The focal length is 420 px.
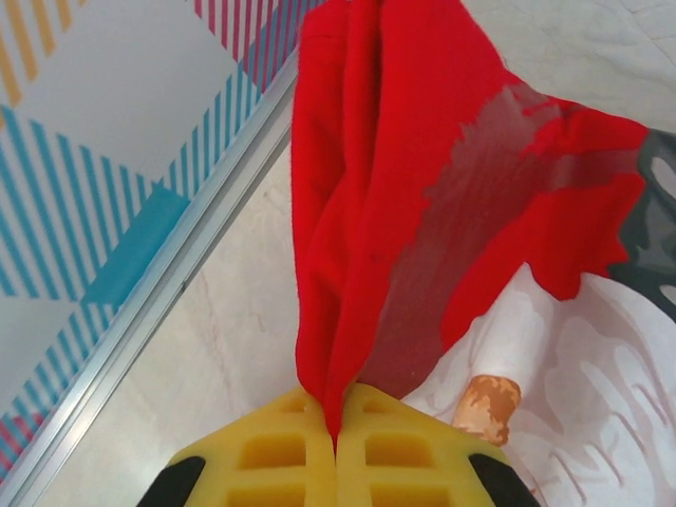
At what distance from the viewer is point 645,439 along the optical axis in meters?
0.129

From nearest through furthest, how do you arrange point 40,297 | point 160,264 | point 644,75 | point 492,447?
point 492,447 → point 644,75 → point 40,297 → point 160,264

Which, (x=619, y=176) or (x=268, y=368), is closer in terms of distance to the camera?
(x=619, y=176)

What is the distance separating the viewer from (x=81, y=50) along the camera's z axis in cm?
17.9

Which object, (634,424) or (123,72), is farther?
(123,72)

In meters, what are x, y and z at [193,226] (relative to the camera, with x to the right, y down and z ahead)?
(-0.084, -0.017, 0.251)

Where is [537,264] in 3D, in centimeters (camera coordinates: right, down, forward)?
(7.1, 0.3, 14.3)

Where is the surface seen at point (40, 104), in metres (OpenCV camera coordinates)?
(-0.126, -0.065, 0.177)

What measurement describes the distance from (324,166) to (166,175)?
0.200m

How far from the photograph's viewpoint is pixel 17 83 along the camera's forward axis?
0.167 m

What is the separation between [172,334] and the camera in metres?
0.211

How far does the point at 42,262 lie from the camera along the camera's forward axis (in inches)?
8.58

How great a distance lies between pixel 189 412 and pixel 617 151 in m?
0.210

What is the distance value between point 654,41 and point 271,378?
0.217 metres

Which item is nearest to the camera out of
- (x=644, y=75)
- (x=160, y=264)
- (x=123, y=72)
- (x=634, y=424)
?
(x=634, y=424)

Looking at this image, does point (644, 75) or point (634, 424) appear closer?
point (634, 424)

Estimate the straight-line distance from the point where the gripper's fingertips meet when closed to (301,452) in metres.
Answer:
0.024

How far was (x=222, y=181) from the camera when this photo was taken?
0.830 ft

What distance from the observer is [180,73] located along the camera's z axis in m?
0.224

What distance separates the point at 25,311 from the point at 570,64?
0.297 metres

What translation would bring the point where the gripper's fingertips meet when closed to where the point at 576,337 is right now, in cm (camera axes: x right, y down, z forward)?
(8.4, -0.7, 4.9)

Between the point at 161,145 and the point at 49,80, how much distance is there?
6.9cm

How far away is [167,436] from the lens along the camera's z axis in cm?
20.1

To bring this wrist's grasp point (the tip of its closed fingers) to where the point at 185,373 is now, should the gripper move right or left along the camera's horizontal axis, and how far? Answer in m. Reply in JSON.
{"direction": "left", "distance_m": 0.074}

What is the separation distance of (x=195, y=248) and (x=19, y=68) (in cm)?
11.2

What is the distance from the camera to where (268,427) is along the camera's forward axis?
7.2 centimetres

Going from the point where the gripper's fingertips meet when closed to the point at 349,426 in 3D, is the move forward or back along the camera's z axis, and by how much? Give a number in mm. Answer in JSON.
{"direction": "back", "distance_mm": 21}
